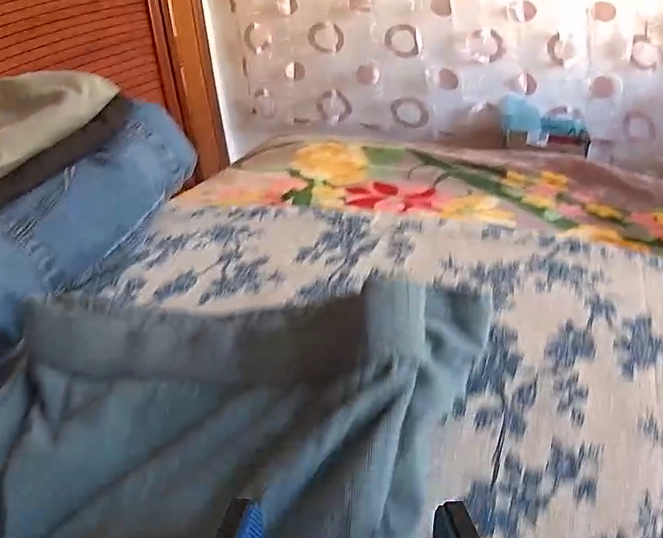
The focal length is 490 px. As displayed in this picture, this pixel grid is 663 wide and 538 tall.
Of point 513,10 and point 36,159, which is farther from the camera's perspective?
point 513,10

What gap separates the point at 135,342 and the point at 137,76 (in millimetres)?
1152

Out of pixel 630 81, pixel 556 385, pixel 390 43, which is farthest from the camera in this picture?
pixel 390 43

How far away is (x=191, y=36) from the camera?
195.4cm

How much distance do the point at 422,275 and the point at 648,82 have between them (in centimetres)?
185.5

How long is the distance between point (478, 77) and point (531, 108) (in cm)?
23.9

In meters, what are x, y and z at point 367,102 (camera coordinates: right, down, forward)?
(0.146, -0.721, 2.030)

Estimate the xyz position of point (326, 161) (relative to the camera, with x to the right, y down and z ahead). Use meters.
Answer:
(-0.014, -0.276, 1.239)

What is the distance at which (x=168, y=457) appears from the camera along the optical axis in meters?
0.150

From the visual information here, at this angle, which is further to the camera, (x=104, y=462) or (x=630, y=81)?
(x=630, y=81)

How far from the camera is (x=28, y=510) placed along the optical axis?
0.472ft

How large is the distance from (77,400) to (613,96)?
2.004 meters

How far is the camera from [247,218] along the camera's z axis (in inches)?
14.54

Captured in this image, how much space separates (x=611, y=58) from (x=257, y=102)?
1.523 metres

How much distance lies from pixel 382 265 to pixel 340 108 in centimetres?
193.0

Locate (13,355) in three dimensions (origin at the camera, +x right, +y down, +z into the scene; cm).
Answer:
(-19.2, 4.1, 25.1)

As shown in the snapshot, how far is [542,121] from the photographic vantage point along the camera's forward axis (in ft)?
5.625

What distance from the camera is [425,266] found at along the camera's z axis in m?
0.283

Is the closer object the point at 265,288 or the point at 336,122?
the point at 265,288

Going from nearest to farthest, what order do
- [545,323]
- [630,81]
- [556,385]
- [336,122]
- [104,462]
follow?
[104,462], [556,385], [545,323], [630,81], [336,122]

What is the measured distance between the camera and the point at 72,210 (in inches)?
11.11

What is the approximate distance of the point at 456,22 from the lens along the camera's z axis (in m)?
1.733

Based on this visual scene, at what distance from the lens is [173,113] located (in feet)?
4.197
